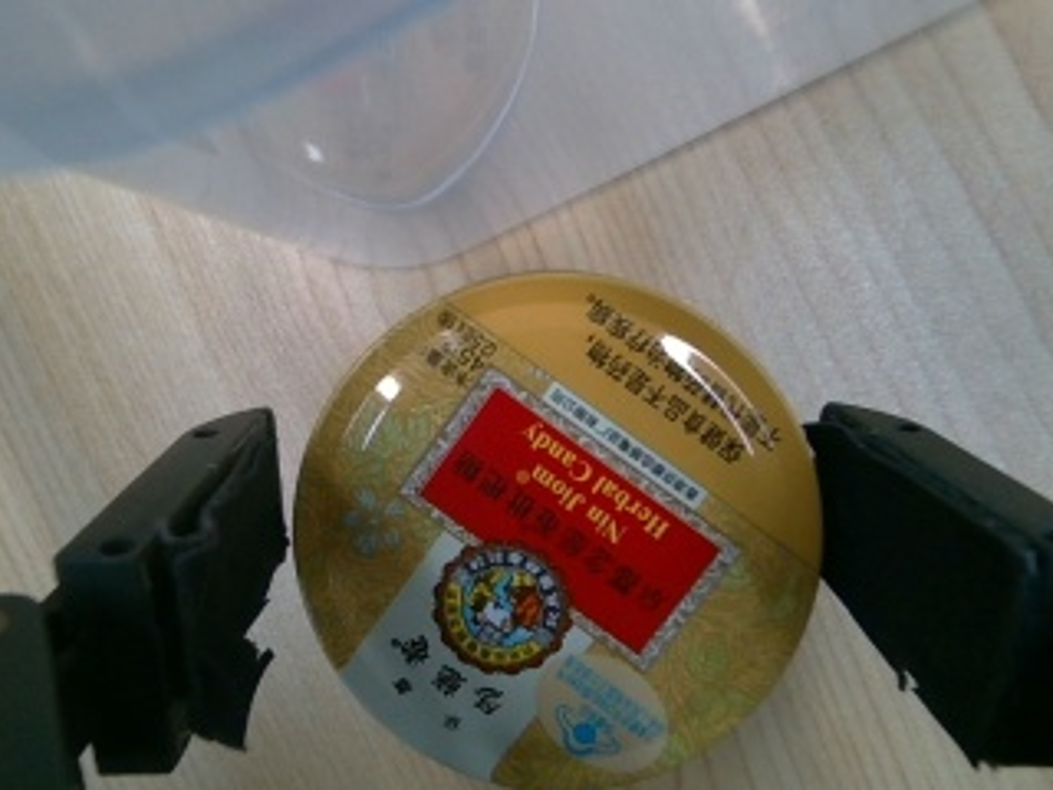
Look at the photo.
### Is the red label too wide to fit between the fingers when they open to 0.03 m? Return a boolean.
false

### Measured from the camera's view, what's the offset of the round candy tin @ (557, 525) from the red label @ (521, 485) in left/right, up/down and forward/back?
right: 0.005 m, then down: 0.005 m, then back: 0.000 m

